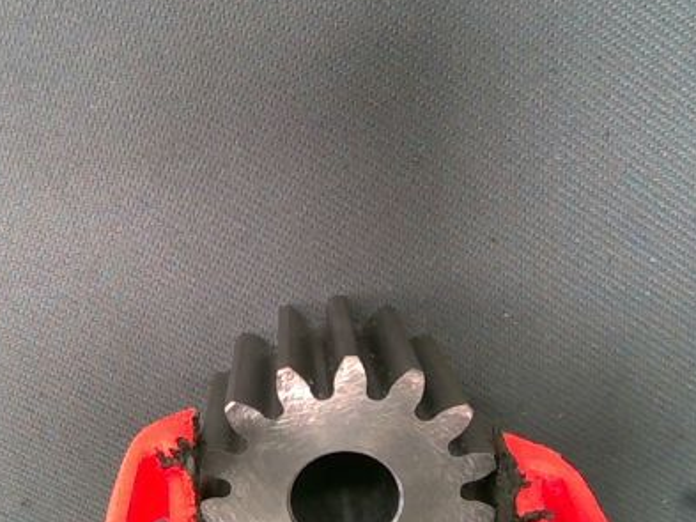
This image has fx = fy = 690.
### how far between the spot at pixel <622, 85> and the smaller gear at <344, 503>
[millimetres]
74 millimetres.

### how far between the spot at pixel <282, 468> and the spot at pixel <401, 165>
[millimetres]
50 millimetres.

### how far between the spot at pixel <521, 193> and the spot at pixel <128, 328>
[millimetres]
66 millimetres.

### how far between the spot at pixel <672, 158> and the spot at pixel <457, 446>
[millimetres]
58 millimetres.

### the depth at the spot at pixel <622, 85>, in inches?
4.3 inches.

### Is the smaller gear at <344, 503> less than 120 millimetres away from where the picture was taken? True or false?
True.

